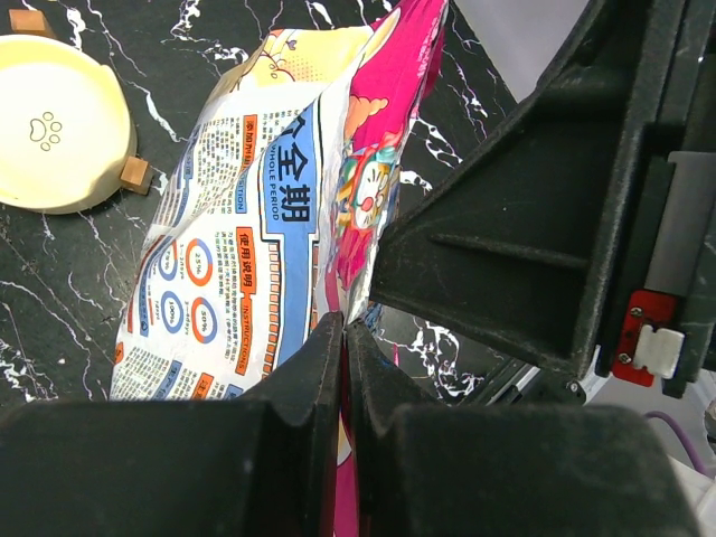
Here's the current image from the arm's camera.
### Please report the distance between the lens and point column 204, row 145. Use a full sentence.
The distance from the camera to point column 204, row 145 is 25.8 centimeters.

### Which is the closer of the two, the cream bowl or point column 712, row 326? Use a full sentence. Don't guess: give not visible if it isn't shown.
Measured from the camera, the closer of the cream bowl and point column 712, row 326 is point column 712, row 326.

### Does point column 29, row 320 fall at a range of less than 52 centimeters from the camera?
Yep

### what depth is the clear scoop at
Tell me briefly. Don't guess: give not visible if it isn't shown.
not visible

